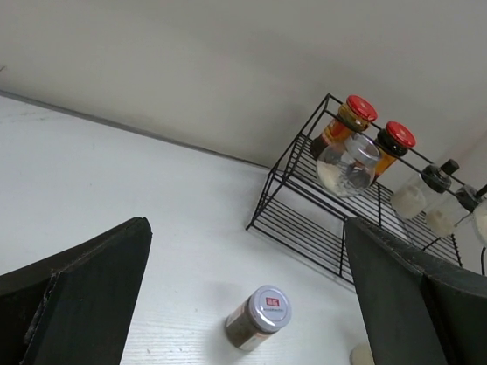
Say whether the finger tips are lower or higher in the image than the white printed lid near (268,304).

higher

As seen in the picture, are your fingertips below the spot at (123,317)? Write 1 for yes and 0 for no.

0

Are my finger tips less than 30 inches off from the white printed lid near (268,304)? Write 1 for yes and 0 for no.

1

